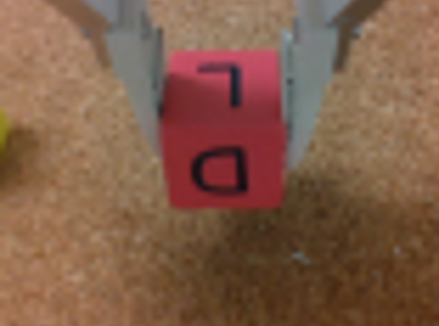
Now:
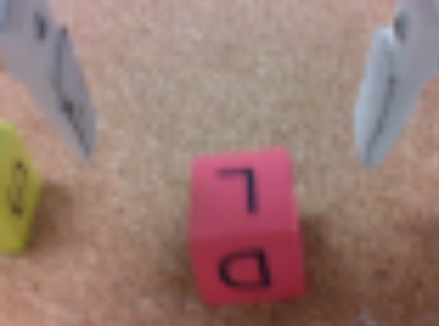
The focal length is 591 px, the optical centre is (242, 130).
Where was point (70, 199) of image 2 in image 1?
[36, 142]
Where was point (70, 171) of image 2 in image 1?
[38, 114]
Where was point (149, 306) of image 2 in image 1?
[99, 239]
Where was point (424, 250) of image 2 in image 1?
[365, 191]
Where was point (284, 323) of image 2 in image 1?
[222, 256]
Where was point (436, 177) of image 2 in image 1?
[387, 122]
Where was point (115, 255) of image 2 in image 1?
[73, 194]
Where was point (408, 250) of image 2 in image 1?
[349, 191]
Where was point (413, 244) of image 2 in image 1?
[355, 186]
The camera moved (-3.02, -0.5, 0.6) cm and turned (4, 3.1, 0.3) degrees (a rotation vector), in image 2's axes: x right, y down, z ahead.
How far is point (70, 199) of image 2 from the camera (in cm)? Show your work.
Same point in image 1: (36, 142)
Lens distortion: small
Corrected for the turn = (36, 142) rotated by (-4, -3.1, -0.3) degrees = (-1, 185)
Disparity in x = -1 - 70 = -71 px
Pixels from centre = -1 - 242 = -243 px
Depth = (focal length * move right - pixels from centre * move ahead) / disparity = (591 * (-3.02) - (-243) * 0.6) / (-71) = (-1784.82 - (-145.8)) / (-71) = -1639.02 / (-71) = 23.1 cm
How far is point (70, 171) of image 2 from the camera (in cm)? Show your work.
Same point in image 1: (38, 114)
Lens distortion: small
Corrected for the turn = (38, 114) rotated by (-4, -3.1, -0.3) degrees = (1, 157)
Disparity in x = 1 - 70 = -69 px
Pixels from centre = 1 - 242 = -241 px
Depth = (focal length * move right - pixels from centre * move ahead) / disparity = (591 * (-3.02) - (-241) * 0.6) / (-69) = (-1784.82 - (-144.6)) / (-69) = -1640.22 / (-69) = 23.8 cm
